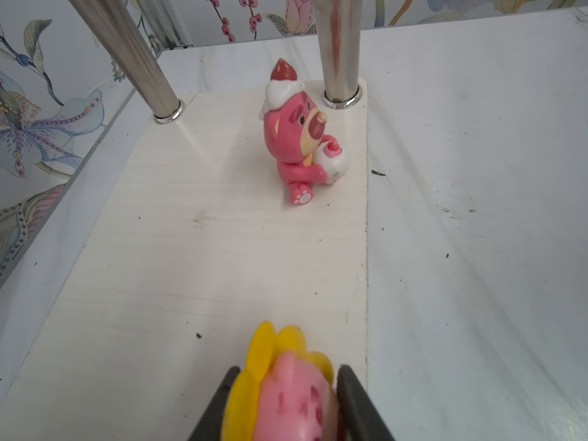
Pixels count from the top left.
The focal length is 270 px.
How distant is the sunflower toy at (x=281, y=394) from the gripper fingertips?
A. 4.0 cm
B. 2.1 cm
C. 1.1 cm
B. 2.1 cm

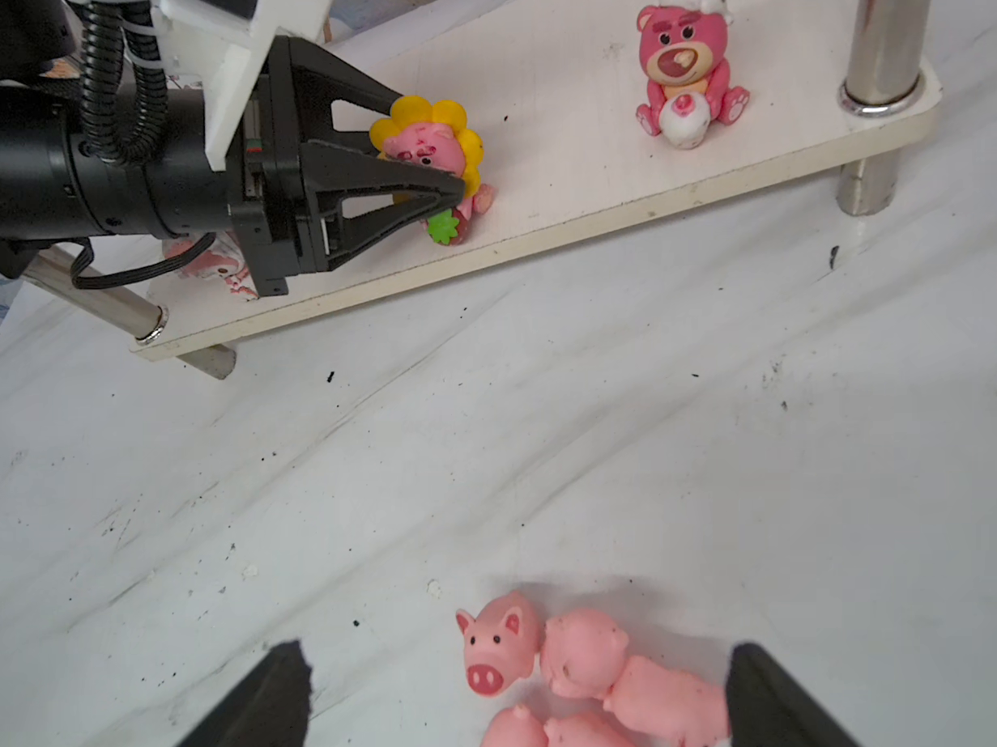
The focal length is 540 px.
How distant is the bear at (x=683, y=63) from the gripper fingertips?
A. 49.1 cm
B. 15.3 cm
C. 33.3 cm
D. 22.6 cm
D. 22.6 cm

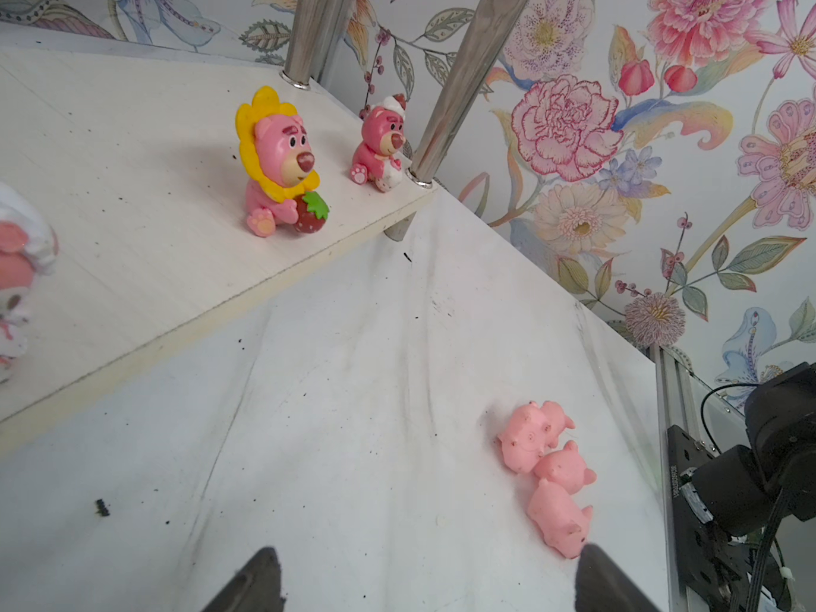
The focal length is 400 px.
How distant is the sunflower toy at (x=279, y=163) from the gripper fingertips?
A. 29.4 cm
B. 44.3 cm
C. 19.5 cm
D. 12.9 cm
C. 19.5 cm

